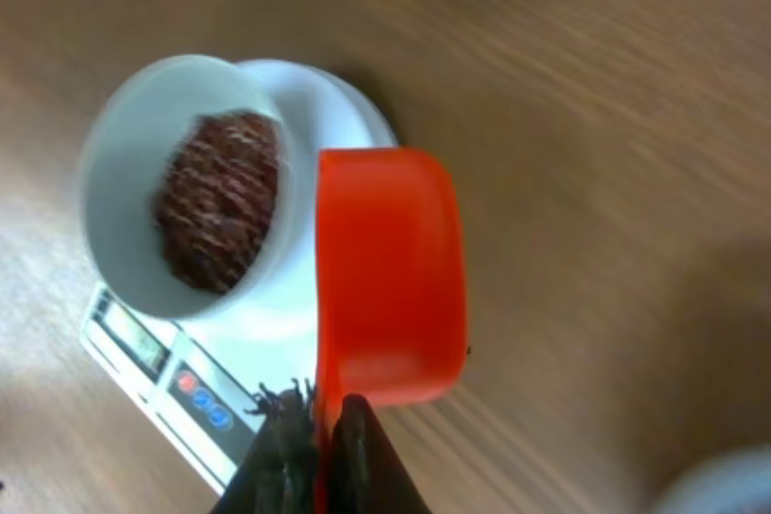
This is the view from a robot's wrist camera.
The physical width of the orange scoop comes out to 0.027 m.
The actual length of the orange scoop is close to 0.051 m.
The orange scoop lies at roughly 0.108 m from the camera.
